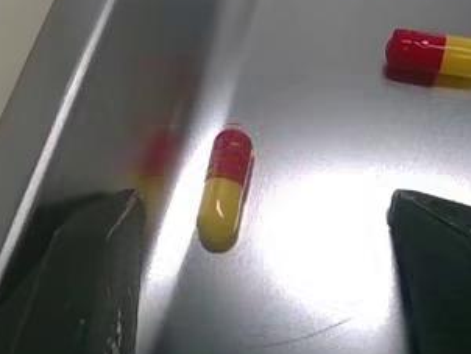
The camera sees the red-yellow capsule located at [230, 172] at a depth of 10.8 centimetres.
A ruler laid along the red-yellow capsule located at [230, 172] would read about 2.3 centimetres.
